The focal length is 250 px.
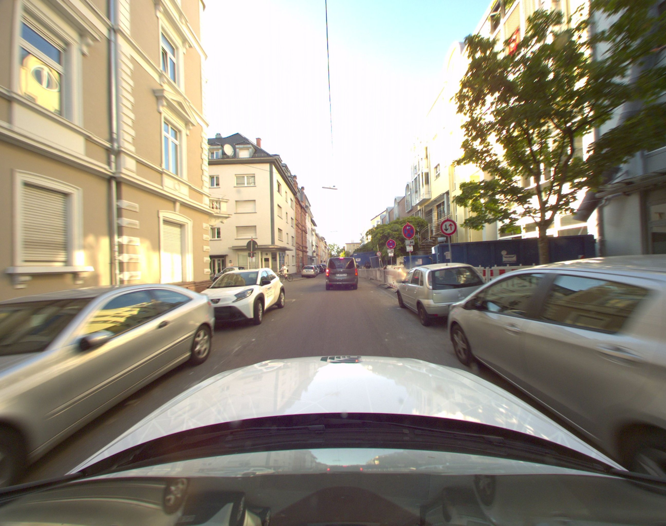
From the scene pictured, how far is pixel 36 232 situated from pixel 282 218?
82.4 ft

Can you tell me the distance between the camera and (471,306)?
322cm

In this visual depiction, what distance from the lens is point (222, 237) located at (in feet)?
84.5

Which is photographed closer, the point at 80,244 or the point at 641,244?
the point at 80,244

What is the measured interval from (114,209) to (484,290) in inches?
374

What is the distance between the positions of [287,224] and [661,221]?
30.6 metres

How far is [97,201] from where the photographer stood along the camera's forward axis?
22.5 feet

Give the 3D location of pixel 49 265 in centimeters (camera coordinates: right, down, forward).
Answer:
(-681, 9, 589)

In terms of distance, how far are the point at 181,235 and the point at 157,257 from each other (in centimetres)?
202

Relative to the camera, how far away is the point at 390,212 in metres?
46.9

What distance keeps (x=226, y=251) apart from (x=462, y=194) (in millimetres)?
23770

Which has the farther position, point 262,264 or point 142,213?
point 262,264

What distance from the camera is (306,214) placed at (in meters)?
53.3

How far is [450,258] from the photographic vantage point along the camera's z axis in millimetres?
10305

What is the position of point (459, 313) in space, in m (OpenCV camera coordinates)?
(1.81, 0.76, 3.70)

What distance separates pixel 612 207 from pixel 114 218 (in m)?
16.7

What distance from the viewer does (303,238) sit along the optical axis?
4625cm

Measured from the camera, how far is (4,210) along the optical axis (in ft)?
16.2

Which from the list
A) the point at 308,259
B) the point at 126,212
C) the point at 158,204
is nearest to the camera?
the point at 126,212

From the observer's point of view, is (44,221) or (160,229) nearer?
(44,221)

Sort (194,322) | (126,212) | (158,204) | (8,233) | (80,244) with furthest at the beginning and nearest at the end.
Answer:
(158,204) → (126,212) → (80,244) → (8,233) → (194,322)

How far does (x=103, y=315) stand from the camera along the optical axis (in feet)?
13.0

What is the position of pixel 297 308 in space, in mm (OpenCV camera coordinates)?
(-1426, 1625, 8777)
